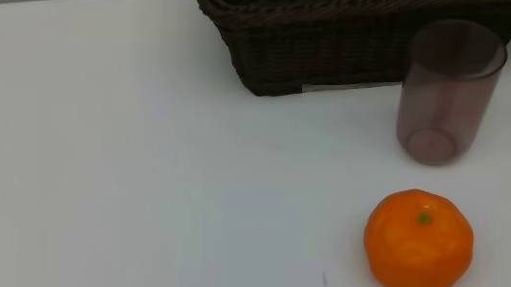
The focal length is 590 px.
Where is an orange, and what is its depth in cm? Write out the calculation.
Location: (419, 243)
Opposite edges: (378, 205), (454, 281)
Span in the image = sqrt((454 - 378)^2 + (281 - 205)^2) = 107 px
Physical span ≈ 7.4 cm
Depth = focal length * physical span / span in the image = 590 * 7.4 / 107 = 40.8 cm
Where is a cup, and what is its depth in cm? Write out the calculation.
Location: (448, 91)
Opposite edges: (415, 160), (470, 21)
Span in the image = sqrt((470 - 415)^2 + (160 - 21)^2) = 149 px
Physical span ≈ 11.5 cm
Depth = focal length * physical span / span in the image = 590 * 11.5 / 149 = 45.5 cm
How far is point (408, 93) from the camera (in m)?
0.460
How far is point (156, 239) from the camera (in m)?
0.459
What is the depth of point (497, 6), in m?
0.483
